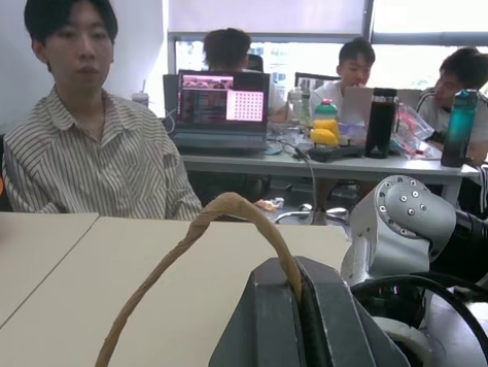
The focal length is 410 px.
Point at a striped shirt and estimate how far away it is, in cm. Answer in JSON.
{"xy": [59, 170], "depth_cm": 91.1}
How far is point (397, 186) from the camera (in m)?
0.350
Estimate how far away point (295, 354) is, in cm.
6.4
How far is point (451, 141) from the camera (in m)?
1.194
